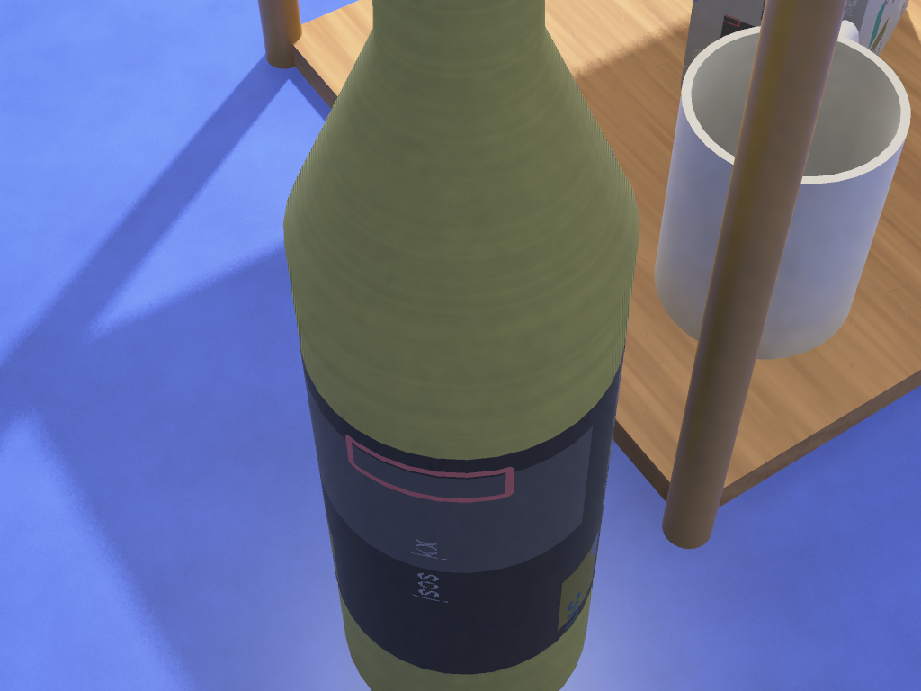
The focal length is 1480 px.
[INFO] camera depth of the surface at <888, 295>: 20.7 in
[INFO] camera depth of the surface at <882, 46>: 23.5 in
[INFO] camera depth of the surface at <740, 74>: 19.4 in
[INFO] camera depth of the surface at <541, 453>: 12.9 in
[INFO] camera depth of the surface at <434, 617>: 15.2 in
[INFO] camera depth of the surface at <166, 372>: 20.6 in
[INFO] the surface at <888, 295> → the surface at <434, 617> length: 9.0 in
[INFO] Distance (the surface at <882, 46>, the surface at <866, 58>): 5.3 in
